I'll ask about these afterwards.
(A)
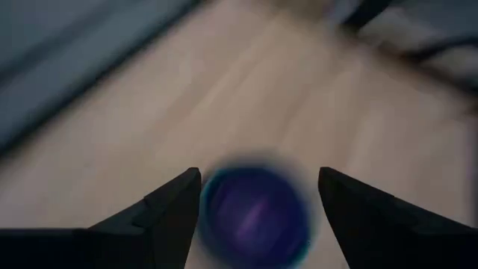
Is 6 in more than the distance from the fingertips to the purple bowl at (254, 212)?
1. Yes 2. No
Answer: 2.
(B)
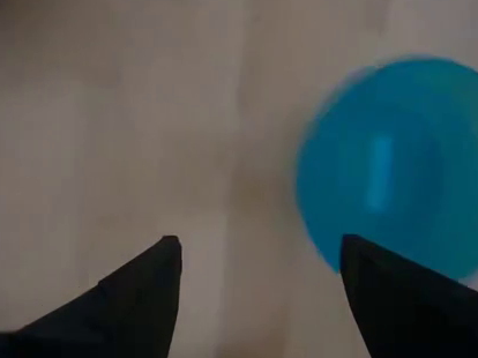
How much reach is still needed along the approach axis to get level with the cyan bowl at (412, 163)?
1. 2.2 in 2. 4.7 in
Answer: 2.
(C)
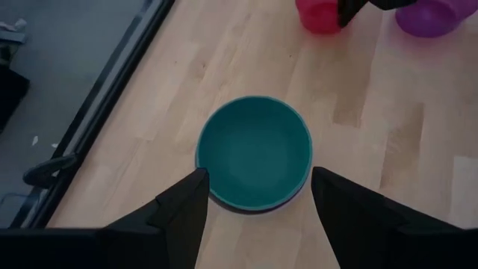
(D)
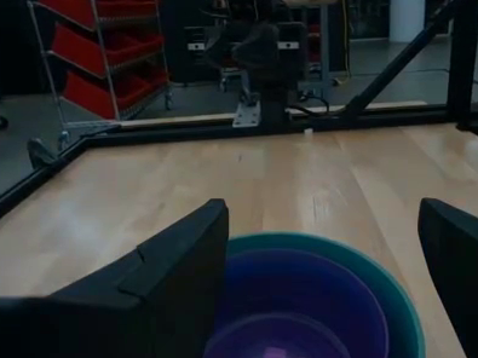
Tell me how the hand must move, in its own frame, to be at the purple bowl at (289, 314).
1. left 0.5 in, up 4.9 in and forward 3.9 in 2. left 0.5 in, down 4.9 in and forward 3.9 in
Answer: 2.
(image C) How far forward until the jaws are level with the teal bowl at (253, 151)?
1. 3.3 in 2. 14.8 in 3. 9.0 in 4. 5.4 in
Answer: 3.
